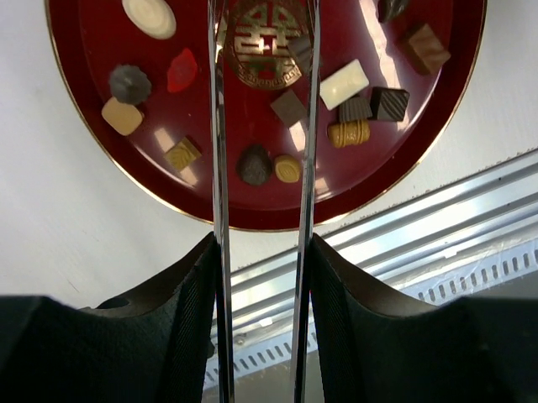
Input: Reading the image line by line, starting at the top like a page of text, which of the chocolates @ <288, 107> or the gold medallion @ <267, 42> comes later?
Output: The chocolates
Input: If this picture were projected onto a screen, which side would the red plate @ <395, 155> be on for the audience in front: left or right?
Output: Right
